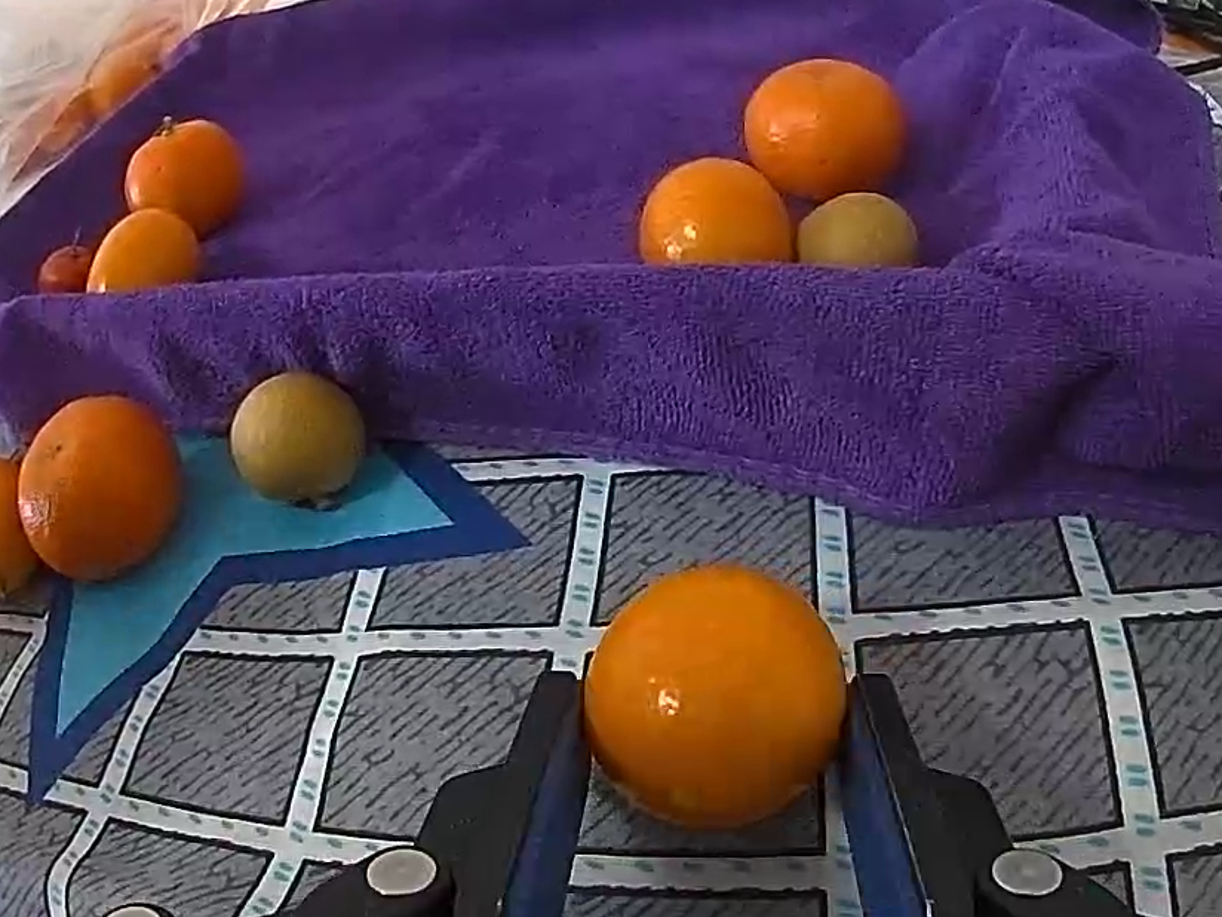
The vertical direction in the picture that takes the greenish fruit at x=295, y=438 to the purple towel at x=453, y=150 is up.
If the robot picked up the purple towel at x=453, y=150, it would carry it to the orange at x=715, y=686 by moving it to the right in the frame.
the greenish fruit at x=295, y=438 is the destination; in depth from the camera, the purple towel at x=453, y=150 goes closer
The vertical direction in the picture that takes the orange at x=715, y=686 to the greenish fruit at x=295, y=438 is up.
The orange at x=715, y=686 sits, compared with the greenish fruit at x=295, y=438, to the right in the photo.
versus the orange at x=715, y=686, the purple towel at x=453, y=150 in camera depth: farther
